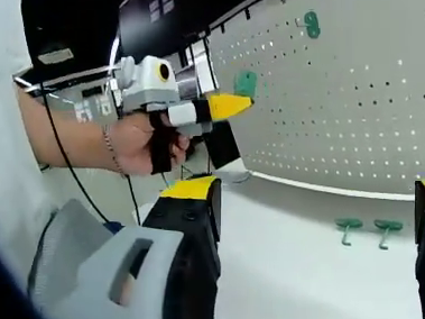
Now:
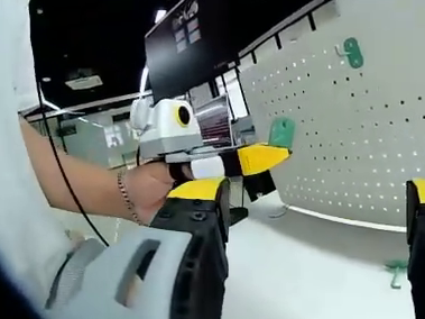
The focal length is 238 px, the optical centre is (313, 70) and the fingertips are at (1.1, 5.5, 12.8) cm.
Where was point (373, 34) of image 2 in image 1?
[335, 9]
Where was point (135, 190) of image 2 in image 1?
[118, 139]
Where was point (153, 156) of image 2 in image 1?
[135, 108]
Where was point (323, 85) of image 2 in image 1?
[284, 54]
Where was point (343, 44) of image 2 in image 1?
[304, 16]
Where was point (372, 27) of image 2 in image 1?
[335, 3]
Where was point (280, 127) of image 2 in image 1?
[244, 78]
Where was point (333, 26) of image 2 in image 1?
[296, 0]
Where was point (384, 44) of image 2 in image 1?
[345, 19]
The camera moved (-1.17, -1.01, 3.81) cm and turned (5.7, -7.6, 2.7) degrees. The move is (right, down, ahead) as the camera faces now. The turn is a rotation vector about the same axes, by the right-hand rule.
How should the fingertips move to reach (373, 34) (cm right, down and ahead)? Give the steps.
Same point in image 1: (335, 9)
Lens distortion: too large to triangulate
Estimated depth ≈ 31.7 cm
Right of the camera ≈ 8.3 cm
Down from the camera ≈ -5.0 cm
Offset = (right, down, depth) − fingertips = (8.3, -5.0, 31.7) − (1.1, 5.5, 12.8) = (7.2, -10.5, 18.9) cm
If I closed now, would that point be between the fingertips? no
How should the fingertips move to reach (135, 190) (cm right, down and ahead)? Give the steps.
Same point in image 1: (118, 139)
Lens distortion: too large to triangulate
Estimated depth ≈ 18.1 cm
Right of the camera ≈ -19.7 cm
Down from the camera ≈ 13.2 cm
Offset = (right, down, depth) − fingertips = (-19.7, 13.2, 18.1) − (1.1, 5.5, 12.8) = (-20.8, 7.7, 5.3) cm
If I closed now, would that point be between the fingertips? no
